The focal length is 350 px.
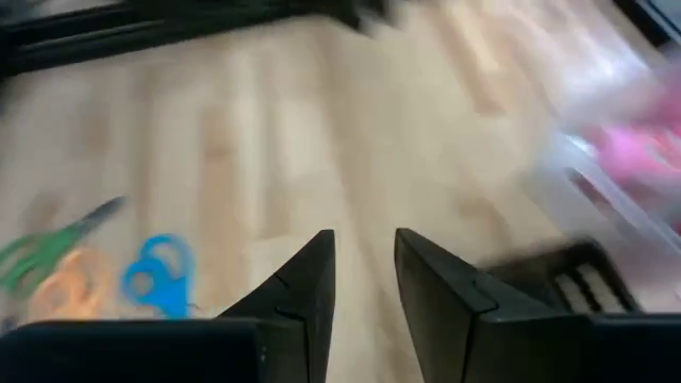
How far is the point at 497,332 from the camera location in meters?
0.052

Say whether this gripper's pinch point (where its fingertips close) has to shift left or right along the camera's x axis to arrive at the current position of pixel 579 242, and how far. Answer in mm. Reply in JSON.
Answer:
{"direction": "right", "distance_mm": 149}

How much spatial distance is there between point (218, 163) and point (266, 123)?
0.063 m

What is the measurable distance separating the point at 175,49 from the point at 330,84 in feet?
0.672

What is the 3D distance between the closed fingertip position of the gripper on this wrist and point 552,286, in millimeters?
185

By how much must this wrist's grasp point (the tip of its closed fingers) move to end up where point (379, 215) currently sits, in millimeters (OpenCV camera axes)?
(25, 2, 195)

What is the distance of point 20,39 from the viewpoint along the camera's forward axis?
1.392 feet

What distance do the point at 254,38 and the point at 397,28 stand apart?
0.171 metres

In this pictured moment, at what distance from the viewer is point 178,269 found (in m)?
0.293

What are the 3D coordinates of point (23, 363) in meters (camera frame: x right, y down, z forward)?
(-0.033, 0.018, 0.037)

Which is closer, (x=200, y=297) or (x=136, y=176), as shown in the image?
(x=200, y=297)

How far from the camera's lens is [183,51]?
1.377 ft

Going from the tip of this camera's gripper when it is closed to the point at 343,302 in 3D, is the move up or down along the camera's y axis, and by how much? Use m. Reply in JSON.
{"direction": "down", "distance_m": 0.069}

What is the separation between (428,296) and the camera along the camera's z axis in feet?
0.258

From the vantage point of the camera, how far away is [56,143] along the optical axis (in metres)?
0.368

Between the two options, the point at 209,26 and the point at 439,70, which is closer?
the point at 439,70

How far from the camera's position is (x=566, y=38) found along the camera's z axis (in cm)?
38.2

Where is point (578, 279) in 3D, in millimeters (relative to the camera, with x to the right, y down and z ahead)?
(162, 59, 232)

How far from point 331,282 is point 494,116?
1.023 feet

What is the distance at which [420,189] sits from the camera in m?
0.313

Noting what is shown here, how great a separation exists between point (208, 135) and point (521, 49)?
13.82 inches

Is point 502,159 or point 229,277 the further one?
point 502,159

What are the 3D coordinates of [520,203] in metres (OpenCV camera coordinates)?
(0.158, 0.010, 0.299)

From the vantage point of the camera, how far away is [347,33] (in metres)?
0.413

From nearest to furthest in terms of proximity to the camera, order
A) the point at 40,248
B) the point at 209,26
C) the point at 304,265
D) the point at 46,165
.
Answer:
the point at 304,265 < the point at 40,248 < the point at 46,165 < the point at 209,26

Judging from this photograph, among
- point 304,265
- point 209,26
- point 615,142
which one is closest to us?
point 304,265

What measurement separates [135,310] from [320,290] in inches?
10.80
